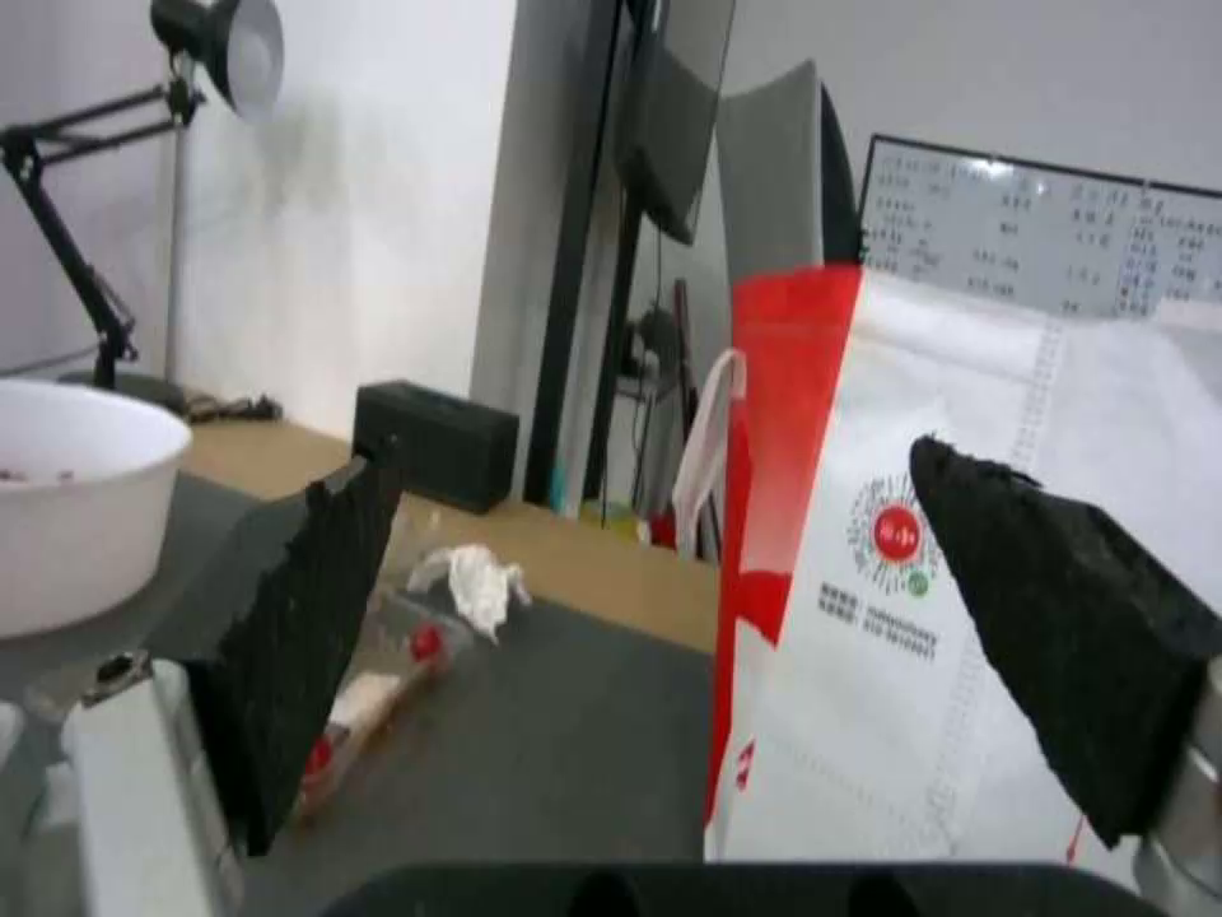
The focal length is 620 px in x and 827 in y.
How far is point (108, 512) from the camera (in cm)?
43.3
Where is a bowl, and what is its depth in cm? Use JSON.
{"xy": [91, 456], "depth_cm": 55.7}
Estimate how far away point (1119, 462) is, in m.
0.272
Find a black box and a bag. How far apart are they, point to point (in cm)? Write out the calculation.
Black box: at (456, 443), depth ≈ 83.4 cm
Bag: at (872, 740), depth ≈ 30.9 cm
Offset across the image ≈ 36.3 cm
Depth offset = 83.4 - 30.9 = 52.5 cm
Distance = sqrt(offset across the image^2 + depth offset^2) = sqrt(36.3^2 + 52.5^2) = 63.8 cm
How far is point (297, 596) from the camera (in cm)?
8.3
